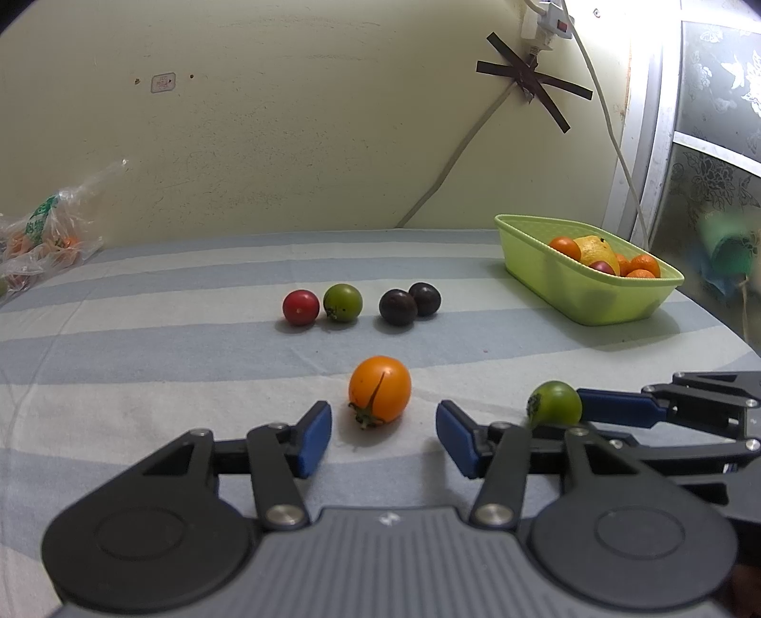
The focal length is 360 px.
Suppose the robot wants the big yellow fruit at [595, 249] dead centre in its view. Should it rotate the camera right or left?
right
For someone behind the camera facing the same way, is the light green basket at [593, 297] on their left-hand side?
no
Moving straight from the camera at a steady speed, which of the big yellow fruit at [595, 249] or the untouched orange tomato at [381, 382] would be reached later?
the big yellow fruit
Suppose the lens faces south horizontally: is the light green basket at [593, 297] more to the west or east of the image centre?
west
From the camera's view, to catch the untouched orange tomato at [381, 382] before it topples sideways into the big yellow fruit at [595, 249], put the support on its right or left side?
right
